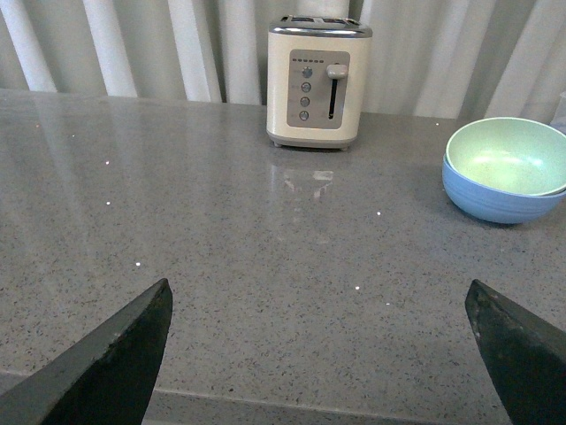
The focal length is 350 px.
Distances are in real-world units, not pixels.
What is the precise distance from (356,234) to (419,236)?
0.070m

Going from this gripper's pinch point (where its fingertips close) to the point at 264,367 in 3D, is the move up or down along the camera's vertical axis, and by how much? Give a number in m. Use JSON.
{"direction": "down", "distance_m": 0.084}

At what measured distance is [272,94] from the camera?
0.545 metres

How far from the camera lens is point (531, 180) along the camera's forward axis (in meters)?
0.420

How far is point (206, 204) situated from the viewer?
43.5cm

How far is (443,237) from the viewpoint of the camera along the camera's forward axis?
39.1 centimetres

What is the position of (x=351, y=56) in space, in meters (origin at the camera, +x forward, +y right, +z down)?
(0.499, 0.098, -0.229)

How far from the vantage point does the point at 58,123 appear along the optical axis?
65.4cm

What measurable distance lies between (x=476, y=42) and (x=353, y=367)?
70.0cm

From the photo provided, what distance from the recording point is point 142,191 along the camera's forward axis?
45.4 cm

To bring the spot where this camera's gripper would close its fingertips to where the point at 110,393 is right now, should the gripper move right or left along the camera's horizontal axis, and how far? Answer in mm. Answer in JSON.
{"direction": "left", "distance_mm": 44}

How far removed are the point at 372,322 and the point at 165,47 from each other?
730mm

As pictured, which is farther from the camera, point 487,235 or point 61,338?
point 487,235

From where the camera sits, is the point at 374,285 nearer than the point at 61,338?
No

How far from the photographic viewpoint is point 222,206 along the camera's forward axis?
43.0 centimetres

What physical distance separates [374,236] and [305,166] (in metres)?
0.186

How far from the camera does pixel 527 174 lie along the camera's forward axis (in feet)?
1.393

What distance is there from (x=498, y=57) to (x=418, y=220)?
1.728ft

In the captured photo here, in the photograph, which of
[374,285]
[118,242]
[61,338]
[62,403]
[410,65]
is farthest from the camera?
[410,65]

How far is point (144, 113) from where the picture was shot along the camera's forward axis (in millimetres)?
718

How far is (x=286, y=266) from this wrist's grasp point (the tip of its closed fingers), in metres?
0.242

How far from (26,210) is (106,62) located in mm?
491

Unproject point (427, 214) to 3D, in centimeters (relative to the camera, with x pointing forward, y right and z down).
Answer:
(42.9, 17.6, -0.4)

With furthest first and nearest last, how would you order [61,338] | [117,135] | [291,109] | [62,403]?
[117,135]
[291,109]
[61,338]
[62,403]

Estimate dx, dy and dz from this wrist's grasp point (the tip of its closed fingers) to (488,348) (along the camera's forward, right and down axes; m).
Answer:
(-0.012, 0.044, 0.012)

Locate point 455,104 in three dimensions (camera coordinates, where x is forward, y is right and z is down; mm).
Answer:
(742, 367, -238)
